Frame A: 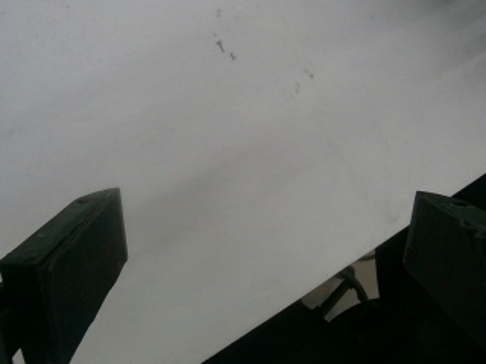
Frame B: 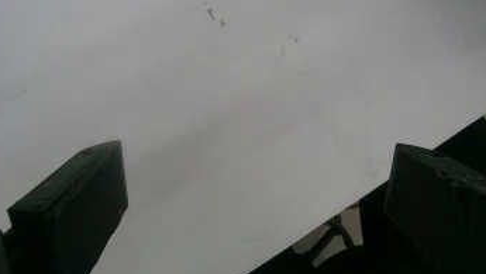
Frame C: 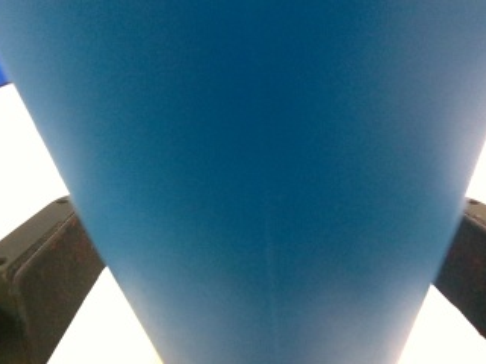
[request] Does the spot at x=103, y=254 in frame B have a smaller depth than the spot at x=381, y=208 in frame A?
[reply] Yep.
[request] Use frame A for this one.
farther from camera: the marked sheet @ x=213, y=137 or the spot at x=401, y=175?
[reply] The spot at x=401, y=175.
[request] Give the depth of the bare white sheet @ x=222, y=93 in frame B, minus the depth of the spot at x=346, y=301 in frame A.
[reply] -57.9 cm.
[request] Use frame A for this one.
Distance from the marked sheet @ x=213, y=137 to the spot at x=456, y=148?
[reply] 17.8 cm.
